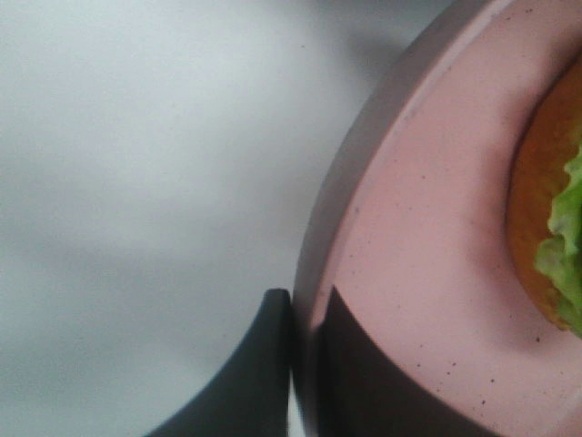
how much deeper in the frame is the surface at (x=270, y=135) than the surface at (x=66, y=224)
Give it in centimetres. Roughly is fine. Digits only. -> 3
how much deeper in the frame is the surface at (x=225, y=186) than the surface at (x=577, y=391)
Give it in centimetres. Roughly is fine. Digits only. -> 4
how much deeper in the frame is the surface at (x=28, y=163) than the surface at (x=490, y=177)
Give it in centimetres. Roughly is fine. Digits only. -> 3
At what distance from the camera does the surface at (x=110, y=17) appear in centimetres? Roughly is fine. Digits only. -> 17
